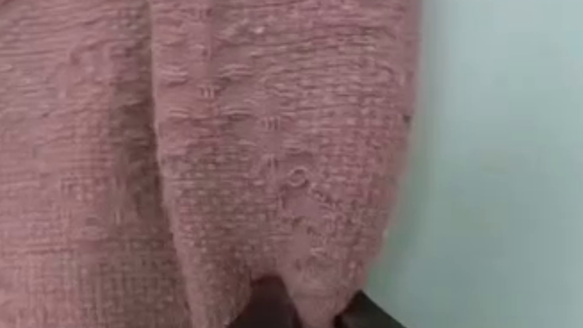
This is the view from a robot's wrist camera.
> For this image, determine the depth of pixel [22, 266]. Answer in inches.
4.2
> What depth does the camera see pixel [138, 236] at? Answer in inches.
4.2
> the depth at pixel [471, 170]? Answer in inches.
3.8
> How much distance separates the camera from pixel [460, 152]? Answer in inches.
3.8
> Determine whether pixel [143, 221] is located at a distance greater than 6.6 inches from the camera.
no
> From pixel [138, 295], how far is pixel [213, 312]? Answer in inches.
0.6
> Could you tell me how far apart pixel [143, 221] and pixel [471, 170] really are? Answer in inches.
2.3
